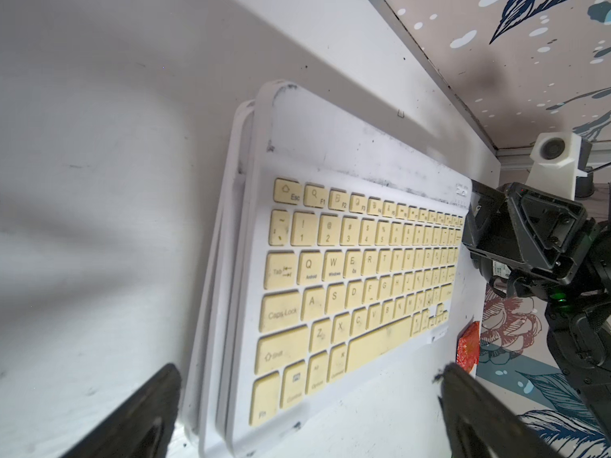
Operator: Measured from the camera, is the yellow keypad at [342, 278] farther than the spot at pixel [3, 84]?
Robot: Yes
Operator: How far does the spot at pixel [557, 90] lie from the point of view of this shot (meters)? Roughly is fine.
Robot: Its depth is about 0.39 meters.
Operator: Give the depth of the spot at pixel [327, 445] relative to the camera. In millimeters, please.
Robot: The camera is 229 millimeters from the spot at pixel [327, 445].
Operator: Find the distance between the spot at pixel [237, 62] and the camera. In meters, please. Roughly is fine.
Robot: Somewhere near 0.14 meters.
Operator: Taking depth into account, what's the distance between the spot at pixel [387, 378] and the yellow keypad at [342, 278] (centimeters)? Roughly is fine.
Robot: Roughly 21 centimeters.
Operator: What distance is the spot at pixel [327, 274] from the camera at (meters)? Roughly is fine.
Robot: Close to 0.14 meters.
